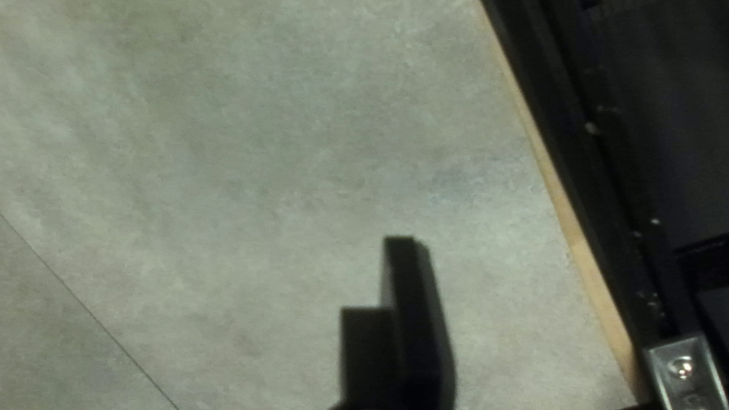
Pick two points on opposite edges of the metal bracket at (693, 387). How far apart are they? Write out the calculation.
Real size ≈ 2.0 cm
Edge pixels: (659, 399), (720, 378)
Apparent size = √((720 - 659)² + (399 - 378)²) = 65 px
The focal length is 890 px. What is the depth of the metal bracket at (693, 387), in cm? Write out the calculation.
Depth = focal length · real size / apparent size = 890 · 2.0 / 65 = 27.4 cm
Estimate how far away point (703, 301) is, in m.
0.289
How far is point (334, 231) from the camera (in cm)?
27.8
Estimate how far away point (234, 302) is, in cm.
30.2
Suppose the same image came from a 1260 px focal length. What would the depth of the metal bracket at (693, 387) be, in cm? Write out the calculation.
Depth = focal length · real size / apparent size = 1260 · 2.0 / 65 = 38.8 cm
